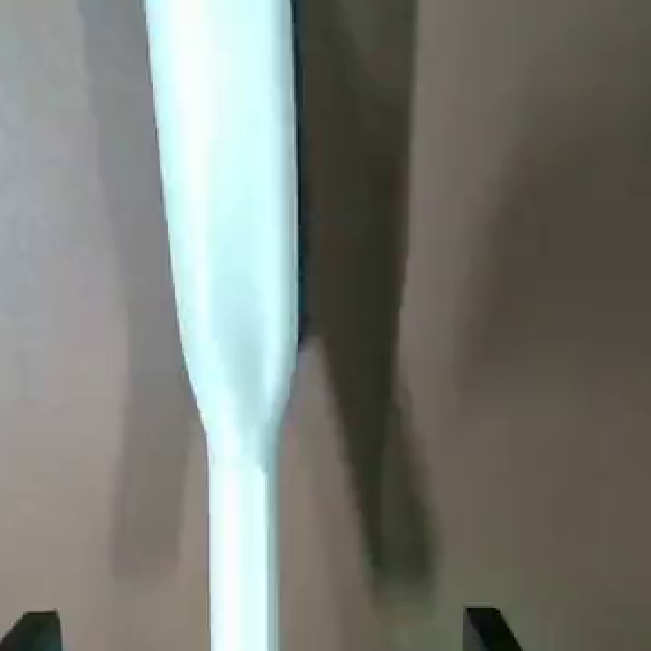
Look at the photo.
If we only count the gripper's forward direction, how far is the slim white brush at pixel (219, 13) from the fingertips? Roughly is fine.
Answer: 4 cm from the fingertips.
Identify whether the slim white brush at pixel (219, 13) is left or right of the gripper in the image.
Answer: Looks like left.
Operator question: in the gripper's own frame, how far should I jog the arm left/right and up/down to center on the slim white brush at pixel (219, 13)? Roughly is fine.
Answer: You'd move 1 cm left and 14 cm up.
